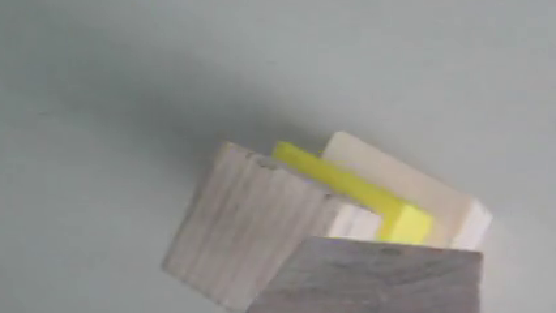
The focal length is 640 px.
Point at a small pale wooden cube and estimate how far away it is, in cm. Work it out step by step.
Position in the image: (253, 209)
Opposite edges: (233, 312), (304, 178)
Apparent span = √((304 - 233)² + (312 - 178)²) = 152 px
Physical span ≈ 4.7 cm
Depth = focal length × physical span / apparent span = 640 × 4.7 / 152 = 19.8 cm
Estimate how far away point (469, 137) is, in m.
0.381
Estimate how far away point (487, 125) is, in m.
0.378
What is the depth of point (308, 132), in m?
0.414
